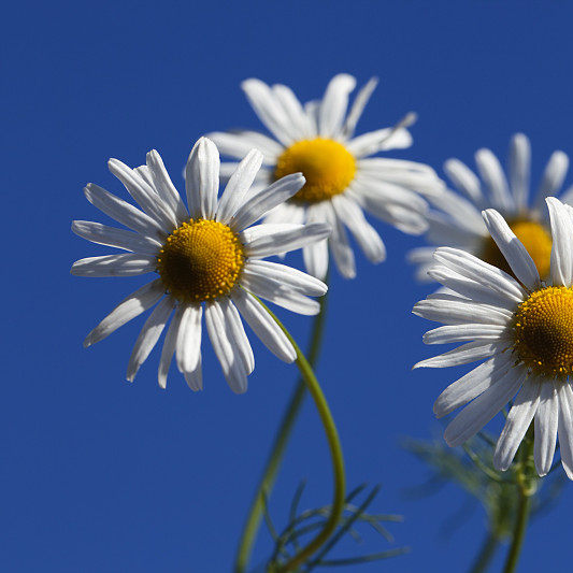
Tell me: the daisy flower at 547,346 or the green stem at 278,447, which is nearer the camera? the daisy flower
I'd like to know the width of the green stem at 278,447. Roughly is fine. about 2 millimetres
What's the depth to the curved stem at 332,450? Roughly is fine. about 174 millimetres
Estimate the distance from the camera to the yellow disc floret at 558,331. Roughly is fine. about 171 millimetres
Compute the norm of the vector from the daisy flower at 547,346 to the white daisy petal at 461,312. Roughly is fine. about 13 millimetres
